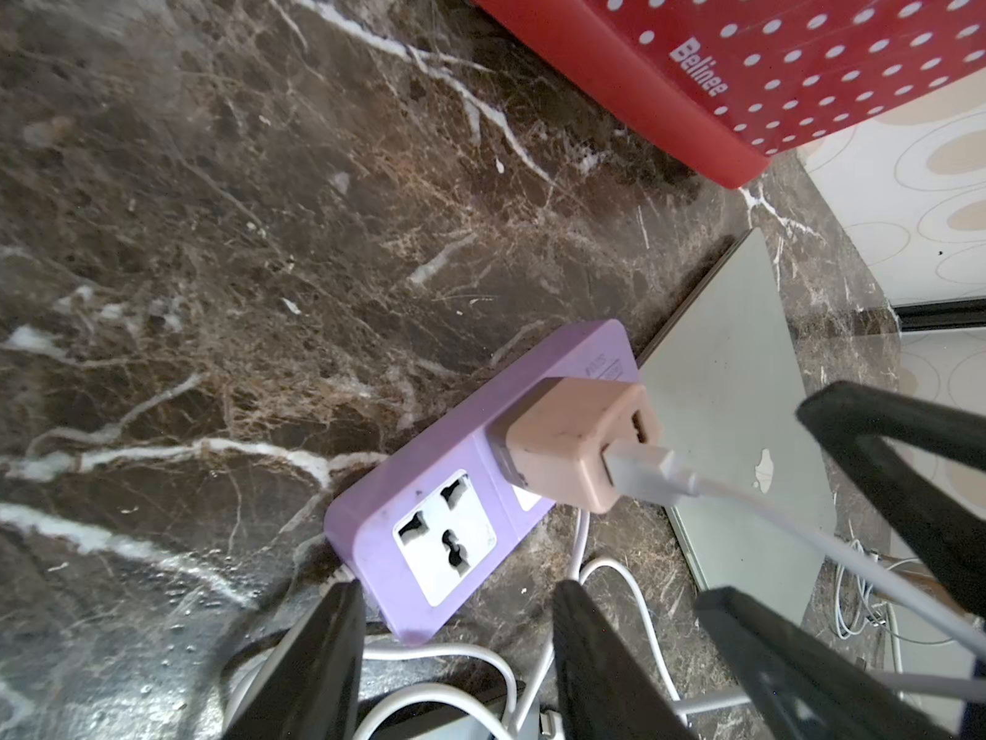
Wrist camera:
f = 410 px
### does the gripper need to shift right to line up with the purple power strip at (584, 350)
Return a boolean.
True

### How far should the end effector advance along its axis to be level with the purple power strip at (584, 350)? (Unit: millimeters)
108

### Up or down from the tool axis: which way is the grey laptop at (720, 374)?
down

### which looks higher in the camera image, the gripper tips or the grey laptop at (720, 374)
The grey laptop at (720, 374)

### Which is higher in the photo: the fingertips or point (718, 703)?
The fingertips

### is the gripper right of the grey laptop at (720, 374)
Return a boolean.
False

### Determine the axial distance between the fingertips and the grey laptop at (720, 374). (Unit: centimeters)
19.7

